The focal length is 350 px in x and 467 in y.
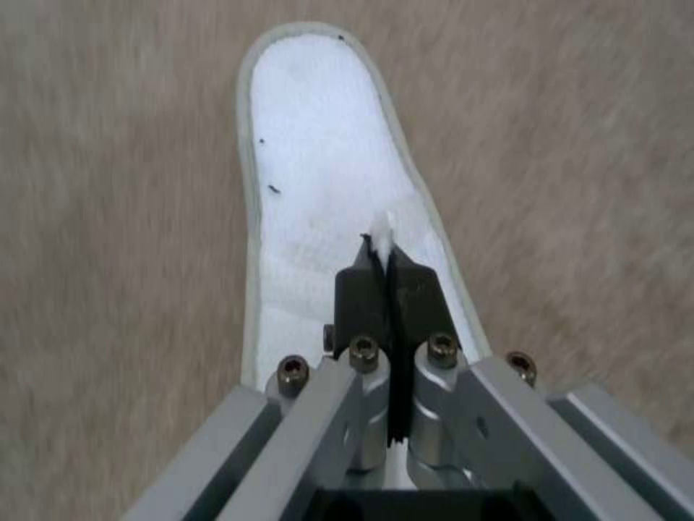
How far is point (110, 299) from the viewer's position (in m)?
0.18

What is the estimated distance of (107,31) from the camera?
239mm

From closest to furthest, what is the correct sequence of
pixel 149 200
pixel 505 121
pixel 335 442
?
pixel 335 442 → pixel 149 200 → pixel 505 121

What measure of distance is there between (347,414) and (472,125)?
22.0 centimetres

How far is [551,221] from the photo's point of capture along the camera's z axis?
0.23 meters

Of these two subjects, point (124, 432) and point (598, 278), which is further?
point (598, 278)

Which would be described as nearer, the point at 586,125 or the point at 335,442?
the point at 335,442

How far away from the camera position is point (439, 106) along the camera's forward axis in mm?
256

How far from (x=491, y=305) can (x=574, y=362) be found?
5.2 cm

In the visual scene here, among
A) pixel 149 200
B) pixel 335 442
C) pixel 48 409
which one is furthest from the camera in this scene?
pixel 149 200

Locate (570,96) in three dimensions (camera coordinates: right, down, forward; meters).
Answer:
(0.175, -0.096, 0.277)

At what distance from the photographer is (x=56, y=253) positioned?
0.18 metres

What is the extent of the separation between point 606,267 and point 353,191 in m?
0.17

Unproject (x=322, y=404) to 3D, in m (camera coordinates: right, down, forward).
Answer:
(-0.006, 0.023, 0.072)

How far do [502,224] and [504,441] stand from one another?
17.6cm

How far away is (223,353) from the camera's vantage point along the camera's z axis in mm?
177

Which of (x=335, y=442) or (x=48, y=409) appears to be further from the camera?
(x=48, y=409)

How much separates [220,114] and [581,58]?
0.960 feet

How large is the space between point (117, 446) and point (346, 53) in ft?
0.66

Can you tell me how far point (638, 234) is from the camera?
9.34 inches

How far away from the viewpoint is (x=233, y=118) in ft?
0.75

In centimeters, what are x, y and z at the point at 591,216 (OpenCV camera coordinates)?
(16.5, -2.1, 23.8)

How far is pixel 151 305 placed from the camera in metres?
0.18
